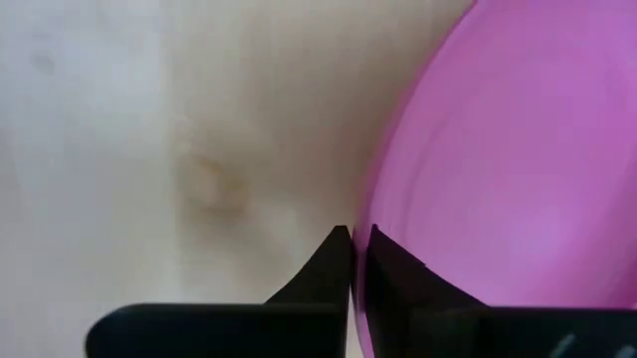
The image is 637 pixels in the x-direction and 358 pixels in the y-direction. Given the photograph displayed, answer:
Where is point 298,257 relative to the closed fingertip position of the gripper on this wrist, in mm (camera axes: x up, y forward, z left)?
(-12, 24, 20)

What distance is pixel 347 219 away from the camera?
0.135m

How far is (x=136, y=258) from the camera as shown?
0.116m

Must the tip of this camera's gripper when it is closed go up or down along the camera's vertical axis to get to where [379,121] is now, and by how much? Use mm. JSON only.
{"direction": "up", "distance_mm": 43}

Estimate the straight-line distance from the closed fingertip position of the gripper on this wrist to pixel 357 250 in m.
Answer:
0.018

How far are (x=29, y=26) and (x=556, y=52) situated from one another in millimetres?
170

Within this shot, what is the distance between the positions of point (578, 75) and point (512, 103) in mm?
30

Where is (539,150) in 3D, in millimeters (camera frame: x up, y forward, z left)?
(13, 131, -90)

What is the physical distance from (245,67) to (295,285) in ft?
0.245

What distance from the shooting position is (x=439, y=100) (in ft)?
0.375

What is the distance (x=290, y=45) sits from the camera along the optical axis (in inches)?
4.25

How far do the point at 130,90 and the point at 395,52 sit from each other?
0.091 metres

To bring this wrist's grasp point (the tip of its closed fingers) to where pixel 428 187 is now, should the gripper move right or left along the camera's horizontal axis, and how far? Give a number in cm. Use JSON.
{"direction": "right", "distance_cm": 3.1}

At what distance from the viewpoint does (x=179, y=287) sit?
0.124 metres

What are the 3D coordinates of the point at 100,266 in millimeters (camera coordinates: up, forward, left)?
(-30, 113, 78)

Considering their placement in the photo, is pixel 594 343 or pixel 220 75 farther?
pixel 220 75

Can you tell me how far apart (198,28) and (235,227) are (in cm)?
6.9

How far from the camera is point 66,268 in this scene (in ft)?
0.361

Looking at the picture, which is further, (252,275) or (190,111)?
(252,275)

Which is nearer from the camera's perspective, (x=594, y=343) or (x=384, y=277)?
(x=594, y=343)

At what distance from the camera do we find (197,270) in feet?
0.405

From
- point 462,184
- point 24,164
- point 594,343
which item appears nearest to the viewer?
point 594,343

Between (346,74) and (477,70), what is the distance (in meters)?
0.046

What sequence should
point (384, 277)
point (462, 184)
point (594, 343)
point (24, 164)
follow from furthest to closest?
point (462, 184)
point (24, 164)
point (384, 277)
point (594, 343)

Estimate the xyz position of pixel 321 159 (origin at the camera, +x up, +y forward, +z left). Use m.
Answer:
(0.009, 0.124, 0.000)

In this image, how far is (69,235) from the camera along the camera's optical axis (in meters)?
0.107

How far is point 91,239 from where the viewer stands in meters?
0.109
